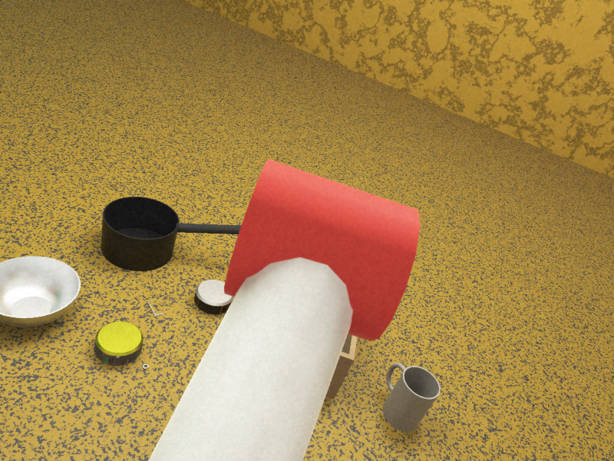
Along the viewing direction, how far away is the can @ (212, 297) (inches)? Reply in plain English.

That's 42.9 inches.

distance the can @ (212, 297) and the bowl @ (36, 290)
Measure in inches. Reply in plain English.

~13.8 inches

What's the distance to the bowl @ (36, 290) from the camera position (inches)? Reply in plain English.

It's about 39.3 inches away.

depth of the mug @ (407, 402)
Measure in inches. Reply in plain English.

37.5 inches from the camera.

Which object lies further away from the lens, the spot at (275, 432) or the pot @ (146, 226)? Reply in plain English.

It would be the pot @ (146, 226).

